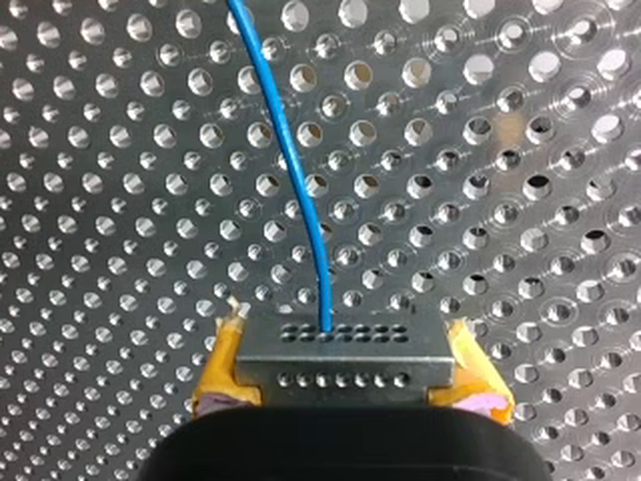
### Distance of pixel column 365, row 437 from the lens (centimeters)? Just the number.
8.2

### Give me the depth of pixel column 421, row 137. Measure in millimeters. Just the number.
211

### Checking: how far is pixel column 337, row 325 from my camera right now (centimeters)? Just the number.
13.0

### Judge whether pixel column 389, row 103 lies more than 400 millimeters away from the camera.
no

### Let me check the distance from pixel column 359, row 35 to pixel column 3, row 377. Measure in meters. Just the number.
0.278

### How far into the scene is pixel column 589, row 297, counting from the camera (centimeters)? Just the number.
21.9

